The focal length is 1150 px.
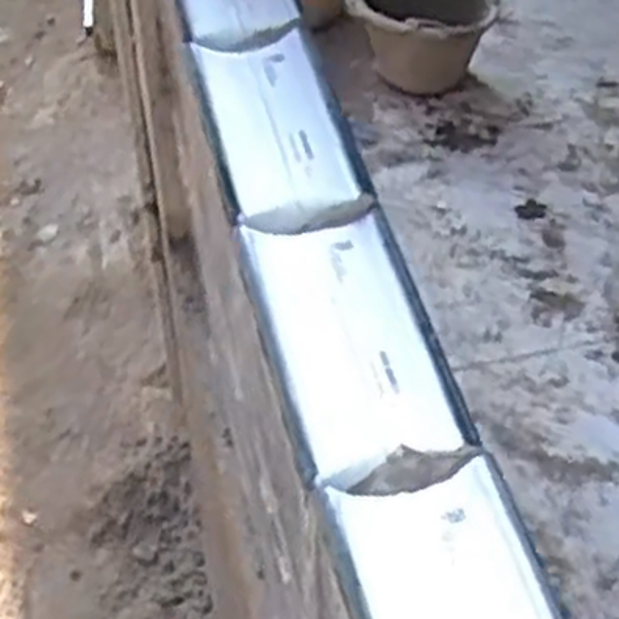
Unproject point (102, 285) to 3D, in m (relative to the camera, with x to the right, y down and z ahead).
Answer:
(-0.355, -0.042, 1.979)

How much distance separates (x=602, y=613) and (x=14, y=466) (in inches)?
35.58

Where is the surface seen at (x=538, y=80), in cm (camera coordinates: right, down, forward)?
(43.6, -43.6, 219.2)

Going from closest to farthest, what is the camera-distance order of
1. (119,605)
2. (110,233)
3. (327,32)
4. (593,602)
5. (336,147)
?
(336,147) → (593,602) → (119,605) → (110,233) → (327,32)

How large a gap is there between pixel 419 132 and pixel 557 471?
0.760 meters

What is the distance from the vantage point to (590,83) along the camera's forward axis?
7.116 ft

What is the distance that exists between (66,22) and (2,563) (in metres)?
1.412

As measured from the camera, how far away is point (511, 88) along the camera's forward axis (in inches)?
85.54

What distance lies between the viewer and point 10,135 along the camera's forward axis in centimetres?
233.6

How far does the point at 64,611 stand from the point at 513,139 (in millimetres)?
1108

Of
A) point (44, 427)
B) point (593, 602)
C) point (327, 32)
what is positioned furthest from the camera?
point (327, 32)

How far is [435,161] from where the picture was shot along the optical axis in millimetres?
2045

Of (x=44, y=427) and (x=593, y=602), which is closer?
(x=593, y=602)

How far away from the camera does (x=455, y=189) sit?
198.6 cm

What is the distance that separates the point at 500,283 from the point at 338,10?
873 millimetres

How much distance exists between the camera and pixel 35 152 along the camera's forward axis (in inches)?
89.94

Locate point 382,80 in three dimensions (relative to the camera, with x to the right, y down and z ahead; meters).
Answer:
(0.134, -0.423, 2.129)

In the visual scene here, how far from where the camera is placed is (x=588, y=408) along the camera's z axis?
1649mm

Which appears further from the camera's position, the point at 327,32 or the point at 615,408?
the point at 327,32

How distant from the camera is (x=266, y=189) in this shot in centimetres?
80.9

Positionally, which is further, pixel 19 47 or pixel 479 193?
pixel 19 47

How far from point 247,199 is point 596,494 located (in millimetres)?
900

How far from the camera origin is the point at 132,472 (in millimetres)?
1730
